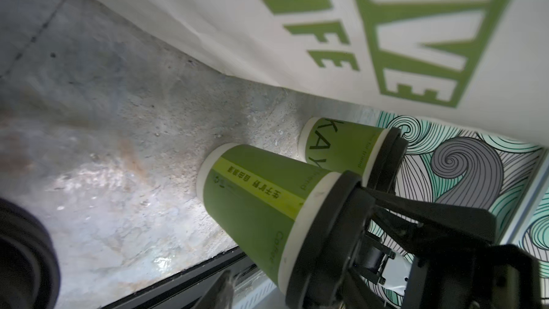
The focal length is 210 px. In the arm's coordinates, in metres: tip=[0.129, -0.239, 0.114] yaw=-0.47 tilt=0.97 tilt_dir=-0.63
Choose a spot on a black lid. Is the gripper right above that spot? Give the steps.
Black lid: at (321, 237)
Spot straight below the gripper: (166, 185)
Error right in the image ≈ 0.021 m
Error up in the image ≈ 0.006 m (measured in the arm's xy plane; from this camera angle, the point appears below the landing spot)
Image right, in the arm's axes = (cos(yaw), sin(yaw)) = (cos(-0.47), sin(-0.47)) = (0.892, -0.453)
Image up, in the arm's axes = (-sin(yaw), cos(yaw)) = (0.453, 0.892)
Move = error right * image right + error up * image up = 0.021 * (0.892, -0.453) + 0.006 * (0.453, 0.892) = (0.021, -0.004) m
Target = tip + move = (0.129, -0.239) + (0.021, -0.004) = (0.150, -0.243) m
Length of the move = sqrt(0.021^2 + (-0.004)^2) = 0.021 m
Lined up (within 0.02 m)? 0.021 >= 0.02, so no
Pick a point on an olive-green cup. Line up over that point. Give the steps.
Olive-green cup: at (254, 202)
Spot straight below the gripper: (166, 185)
Error right in the image ≈ 0.021 m
Error up in the image ≈ 0.004 m
Image right, in the arm's axes = (cos(yaw), sin(yaw)) = (cos(-0.47), sin(-0.47)) = (0.892, -0.453)
Image up, in the arm's axes = (-sin(yaw), cos(yaw)) = (0.453, 0.892)
Move = error right * image right + error up * image up = 0.021 * (0.892, -0.453) + 0.004 * (0.453, 0.892) = (0.021, -0.006) m
Target = tip + move = (0.129, -0.239) + (0.021, -0.006) = (0.150, -0.245) m
Length of the move = sqrt(0.021^2 + (-0.006)^2) = 0.022 m
Already lined up (within 0.02 m)? 0.022 >= 0.02, so no
